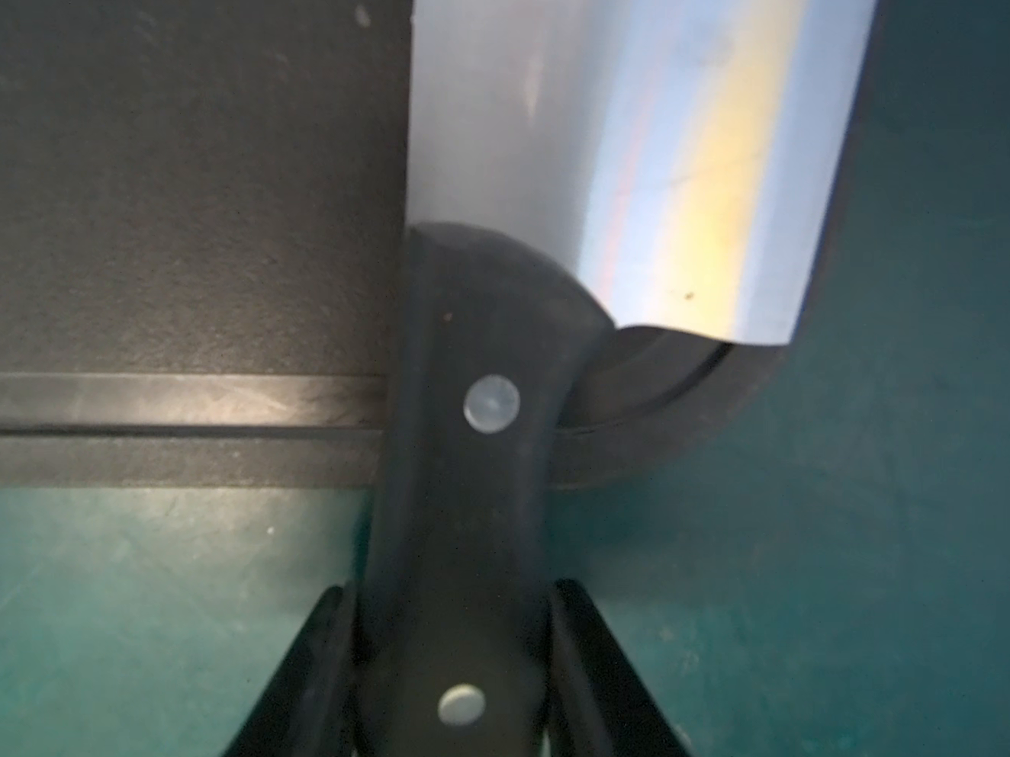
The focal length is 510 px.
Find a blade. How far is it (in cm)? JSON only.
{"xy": [686, 107], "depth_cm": 7.1}
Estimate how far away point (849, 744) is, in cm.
11.7
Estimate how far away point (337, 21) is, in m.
0.08
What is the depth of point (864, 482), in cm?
10.0
